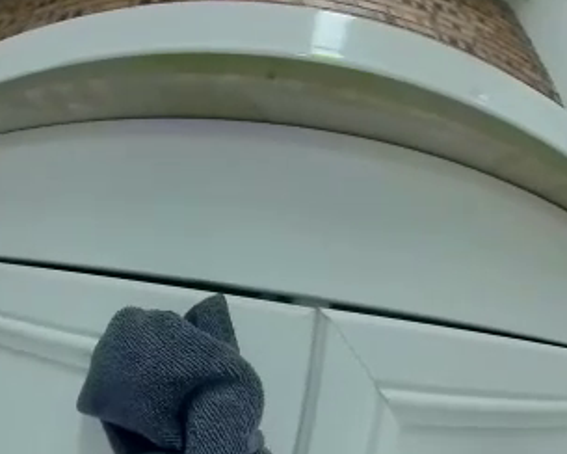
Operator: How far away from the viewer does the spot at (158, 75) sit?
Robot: From where the picture was taken, the spot at (158, 75) is about 134 mm away.
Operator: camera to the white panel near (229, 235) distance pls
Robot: Along the camera's viewing axis, the white panel near (229, 235) is 137 mm out.
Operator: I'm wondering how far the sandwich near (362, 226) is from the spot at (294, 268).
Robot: I can't tell, because I don't see any sandwich.
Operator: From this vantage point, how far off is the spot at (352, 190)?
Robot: The range from the camera to the spot at (352, 190) is 154 mm.
